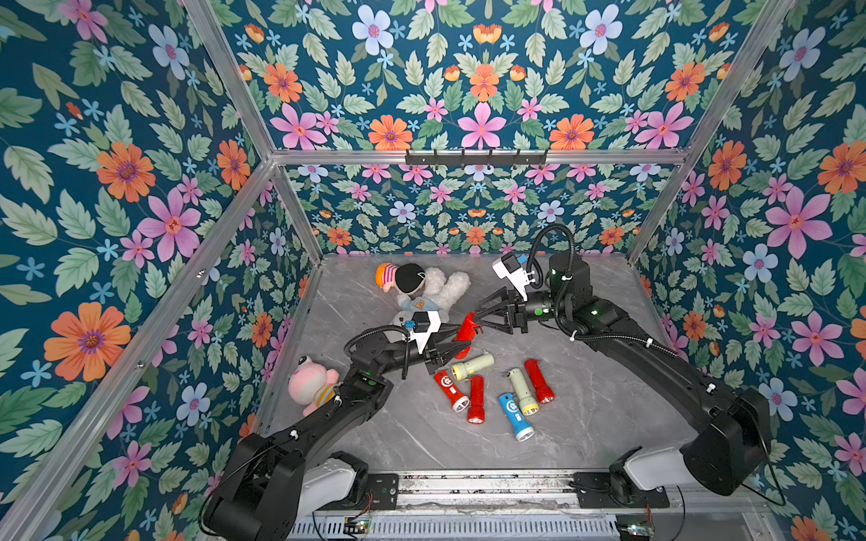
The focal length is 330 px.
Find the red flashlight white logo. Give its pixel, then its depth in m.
(460, 403), 0.844 m
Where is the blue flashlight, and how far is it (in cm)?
(524, 432), 79.5 cm
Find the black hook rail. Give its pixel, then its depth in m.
(434, 160), 0.935 m
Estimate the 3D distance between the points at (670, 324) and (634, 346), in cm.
68.4
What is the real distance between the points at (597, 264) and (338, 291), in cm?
93.4
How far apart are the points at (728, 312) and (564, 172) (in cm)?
57.8
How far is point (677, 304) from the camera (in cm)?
103.0
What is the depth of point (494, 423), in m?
0.844
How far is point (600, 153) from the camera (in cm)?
96.3
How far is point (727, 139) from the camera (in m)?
0.839
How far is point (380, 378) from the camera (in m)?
0.631
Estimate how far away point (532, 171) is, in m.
1.006
